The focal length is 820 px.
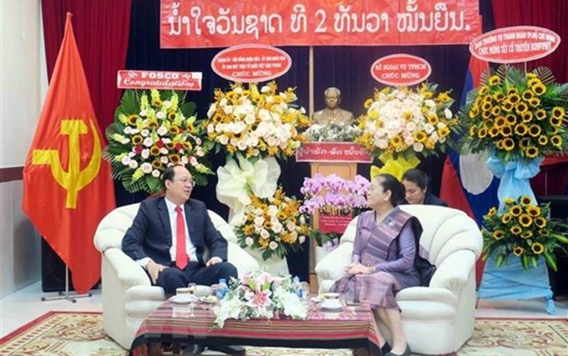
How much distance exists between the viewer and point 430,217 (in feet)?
16.2

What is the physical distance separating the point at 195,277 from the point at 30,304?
1.85m

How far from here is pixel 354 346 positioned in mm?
3482

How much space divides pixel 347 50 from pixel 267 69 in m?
1.02

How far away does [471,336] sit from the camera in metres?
4.75

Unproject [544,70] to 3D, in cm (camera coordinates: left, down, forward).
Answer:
(-177, -73, 556)

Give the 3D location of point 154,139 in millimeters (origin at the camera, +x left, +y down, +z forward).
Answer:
(931, -278, 5848)

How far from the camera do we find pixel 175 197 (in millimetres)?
4762

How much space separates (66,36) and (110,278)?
2320 mm

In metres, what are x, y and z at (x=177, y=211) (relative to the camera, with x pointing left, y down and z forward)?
(0.62, 0.19, 4.78)

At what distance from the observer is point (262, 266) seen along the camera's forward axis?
6.01 meters

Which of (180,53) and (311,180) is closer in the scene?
(311,180)

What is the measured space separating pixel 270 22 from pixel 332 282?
2635 mm

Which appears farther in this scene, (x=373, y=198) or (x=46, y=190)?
(x=46, y=190)

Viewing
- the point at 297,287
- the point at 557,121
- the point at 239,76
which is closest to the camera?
the point at 297,287

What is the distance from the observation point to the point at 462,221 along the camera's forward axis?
482cm

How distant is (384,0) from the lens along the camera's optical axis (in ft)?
20.9

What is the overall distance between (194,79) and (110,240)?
1.78 meters

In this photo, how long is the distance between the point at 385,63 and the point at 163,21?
182 cm

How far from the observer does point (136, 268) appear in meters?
4.48

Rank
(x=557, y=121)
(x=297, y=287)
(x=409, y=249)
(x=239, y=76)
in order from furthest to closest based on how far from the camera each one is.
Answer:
(x=239, y=76)
(x=557, y=121)
(x=409, y=249)
(x=297, y=287)

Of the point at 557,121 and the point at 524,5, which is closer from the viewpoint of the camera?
the point at 557,121

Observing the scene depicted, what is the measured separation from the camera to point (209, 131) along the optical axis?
235 inches
